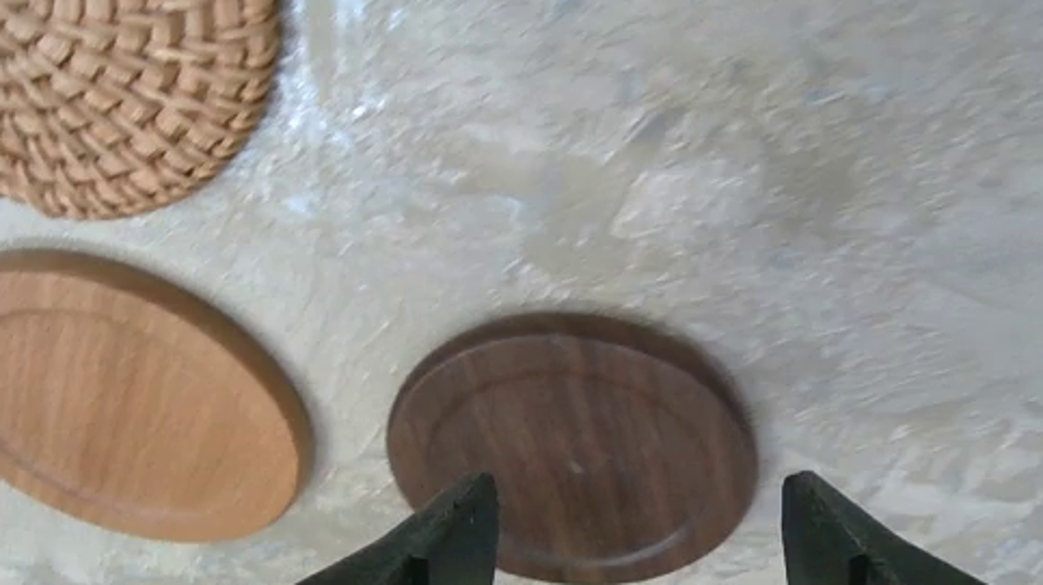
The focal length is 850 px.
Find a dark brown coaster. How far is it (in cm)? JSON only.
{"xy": [614, 439], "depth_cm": 19.9}
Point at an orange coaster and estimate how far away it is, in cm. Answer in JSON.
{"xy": [104, 389], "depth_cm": 19.6}
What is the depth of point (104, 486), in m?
0.219
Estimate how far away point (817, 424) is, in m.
0.201
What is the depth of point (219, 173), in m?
0.163
